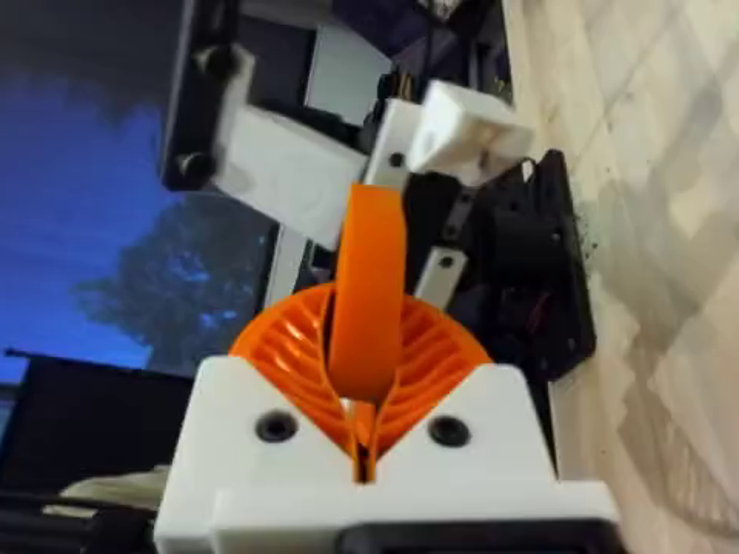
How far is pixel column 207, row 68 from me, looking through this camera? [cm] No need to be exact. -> 31 cm
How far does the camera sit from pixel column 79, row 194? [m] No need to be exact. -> 2.17 m
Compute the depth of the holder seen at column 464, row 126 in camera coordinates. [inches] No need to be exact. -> 9 in
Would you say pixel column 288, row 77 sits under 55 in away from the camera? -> No
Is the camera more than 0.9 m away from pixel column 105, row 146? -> Yes
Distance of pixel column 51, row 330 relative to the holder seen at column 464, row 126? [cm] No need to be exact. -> 213 cm
